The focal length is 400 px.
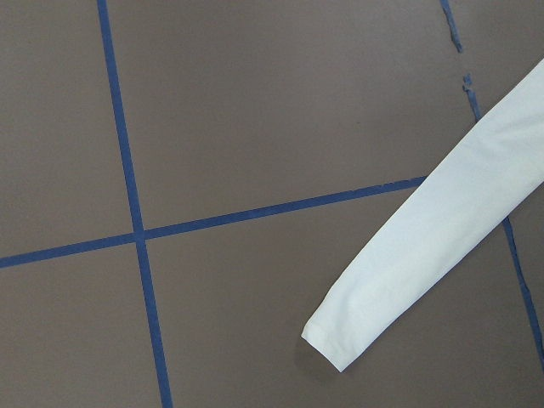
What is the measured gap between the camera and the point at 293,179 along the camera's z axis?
1.420 ft

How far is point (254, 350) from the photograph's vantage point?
1.325 feet

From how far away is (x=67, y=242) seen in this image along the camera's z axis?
0.401 meters

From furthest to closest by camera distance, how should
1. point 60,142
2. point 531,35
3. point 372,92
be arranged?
point 531,35 > point 372,92 > point 60,142

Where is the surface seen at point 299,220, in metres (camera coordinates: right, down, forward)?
(0.029, 0.015, 0.427)

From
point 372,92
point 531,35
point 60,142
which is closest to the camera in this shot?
point 60,142

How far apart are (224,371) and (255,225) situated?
0.493 ft

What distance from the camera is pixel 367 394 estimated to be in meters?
0.409

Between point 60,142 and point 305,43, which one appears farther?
point 305,43

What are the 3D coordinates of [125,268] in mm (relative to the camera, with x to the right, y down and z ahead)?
(-150, 63, 403)

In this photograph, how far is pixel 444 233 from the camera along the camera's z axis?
431 millimetres

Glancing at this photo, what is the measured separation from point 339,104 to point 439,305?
0.813ft

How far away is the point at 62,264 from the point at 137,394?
149 millimetres

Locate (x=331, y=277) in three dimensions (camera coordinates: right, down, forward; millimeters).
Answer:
(64, 76, 423)

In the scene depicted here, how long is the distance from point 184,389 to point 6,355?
17.5cm

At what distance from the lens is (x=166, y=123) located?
428 mm

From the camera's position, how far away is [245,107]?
43.9 cm

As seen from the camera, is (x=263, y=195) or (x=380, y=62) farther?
(x=380, y=62)

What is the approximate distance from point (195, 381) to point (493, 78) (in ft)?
1.576

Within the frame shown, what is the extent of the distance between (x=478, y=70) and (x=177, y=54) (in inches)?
13.98

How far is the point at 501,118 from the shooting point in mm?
463

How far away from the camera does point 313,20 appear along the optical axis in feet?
1.514

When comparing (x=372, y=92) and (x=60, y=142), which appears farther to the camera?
(x=372, y=92)
